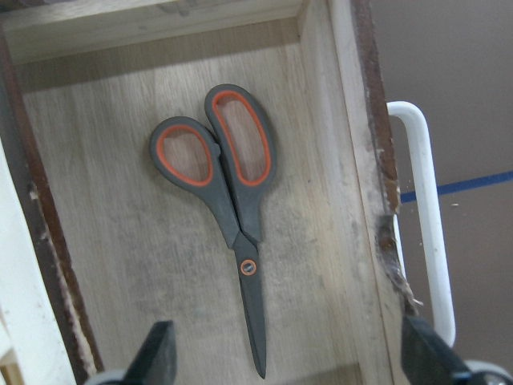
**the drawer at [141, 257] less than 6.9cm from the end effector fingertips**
no

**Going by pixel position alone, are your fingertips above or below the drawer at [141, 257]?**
below

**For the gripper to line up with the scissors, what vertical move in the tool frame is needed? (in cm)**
4.7cm up

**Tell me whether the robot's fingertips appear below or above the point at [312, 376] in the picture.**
above

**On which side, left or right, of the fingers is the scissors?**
left

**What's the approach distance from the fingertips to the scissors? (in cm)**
about 8.9cm

